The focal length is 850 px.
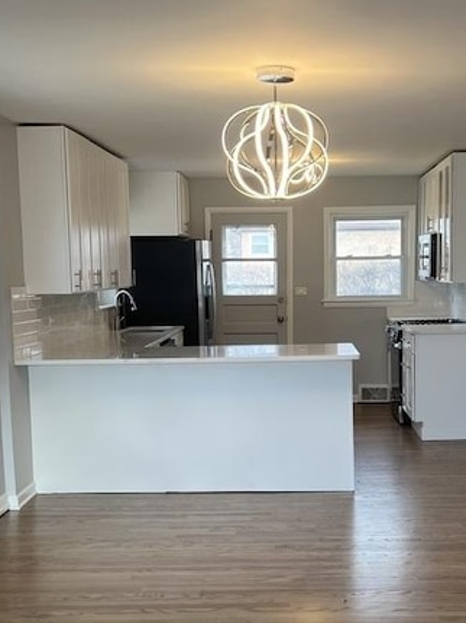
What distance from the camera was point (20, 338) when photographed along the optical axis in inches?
209

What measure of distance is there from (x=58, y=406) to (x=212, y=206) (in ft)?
12.6

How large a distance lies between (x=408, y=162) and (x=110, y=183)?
2.71 meters

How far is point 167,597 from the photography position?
366 cm

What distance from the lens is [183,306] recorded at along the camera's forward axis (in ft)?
24.9

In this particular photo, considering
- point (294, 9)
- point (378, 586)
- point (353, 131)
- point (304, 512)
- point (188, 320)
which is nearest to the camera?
point (294, 9)

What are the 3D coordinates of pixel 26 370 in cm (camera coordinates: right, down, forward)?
(-129, 38, 541)

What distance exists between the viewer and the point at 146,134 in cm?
582

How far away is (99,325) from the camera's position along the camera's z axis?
7.02m

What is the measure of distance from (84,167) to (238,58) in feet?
7.38

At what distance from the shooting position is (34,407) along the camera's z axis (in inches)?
215

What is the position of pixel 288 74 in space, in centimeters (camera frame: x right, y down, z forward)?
(26, -108, 399)

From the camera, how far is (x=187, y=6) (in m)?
2.99

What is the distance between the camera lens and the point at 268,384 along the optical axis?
5.31 meters

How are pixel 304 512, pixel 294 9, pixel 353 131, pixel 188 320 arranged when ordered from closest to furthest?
1. pixel 294 9
2. pixel 304 512
3. pixel 353 131
4. pixel 188 320

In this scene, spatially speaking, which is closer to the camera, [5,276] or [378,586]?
[378,586]

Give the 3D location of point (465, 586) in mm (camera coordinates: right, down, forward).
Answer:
(1040, 1228, 3657)

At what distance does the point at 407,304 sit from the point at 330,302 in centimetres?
78

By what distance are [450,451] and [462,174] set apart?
2.15 meters

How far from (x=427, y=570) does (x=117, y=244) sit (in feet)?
11.9

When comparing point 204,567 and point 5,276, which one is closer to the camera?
point 204,567

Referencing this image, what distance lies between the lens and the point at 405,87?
4.34m

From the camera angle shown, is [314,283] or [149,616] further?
[314,283]
